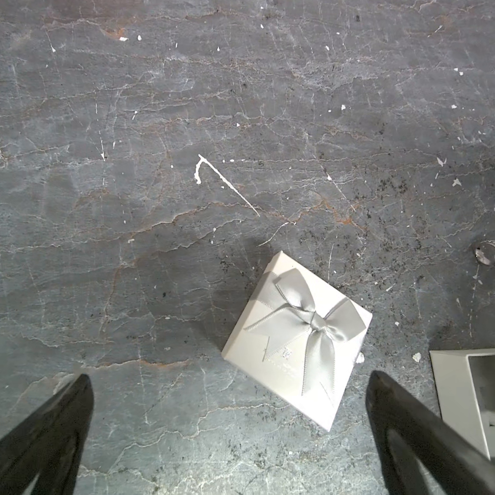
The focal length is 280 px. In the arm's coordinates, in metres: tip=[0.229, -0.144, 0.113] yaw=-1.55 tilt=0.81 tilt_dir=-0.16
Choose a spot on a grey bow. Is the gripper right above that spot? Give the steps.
Grey bow: pixel (293, 318)
Going straight down, the gripper lands at: (201, 365)
Error right in the picture ≈ 0.053 m
Error up in the picture ≈ 0.028 m
Picture right, in the arm's axes = (cos(yaw), sin(yaw)) = (cos(-1.55), sin(-1.55)) = (0.021, -1.000)
Picture up, in the arm's axes = (-sin(yaw), cos(yaw)) = (1.000, 0.021)
Move = error right × picture right + error up × picture up = 0.053 × (0.021, -1.000) + 0.028 × (1.000, 0.021) = (0.029, -0.052) m
New position = tip + move = (0.229, -0.144) + (0.029, -0.052) = (0.258, -0.196) m
Distance to move = √(0.029² + (-0.052)²) = 0.060 m
Lined up (within 0.02 m)? 0.060 ≥ 0.02, so no
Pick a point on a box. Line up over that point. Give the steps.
Box: pixel (276, 370)
Going straight down, the gripper lands at: (201, 365)
Error right in the picture ≈ 0.042 m
Error up in the picture ≈ 0.000 m
Picture right, in the arm's axes = (cos(yaw), sin(yaw)) = (cos(-1.55), sin(-1.55)) = (0.021, -1.000)
Picture up, in the arm's axes = (-sin(yaw), cos(yaw)) = (1.000, 0.021)
Move = error right × picture right + error up × picture up = 0.042 × (0.021, -1.000) + 0.000 × (1.000, 0.021) = (0.001, -0.042) m
New position = tip + move = (0.229, -0.144) + (0.001, -0.042) = (0.230, -0.186) m
Distance to move = √(0.001² + (-0.042)²) = 0.042 m
Already lined up (within 0.02 m)? 0.042 ≥ 0.02, so no
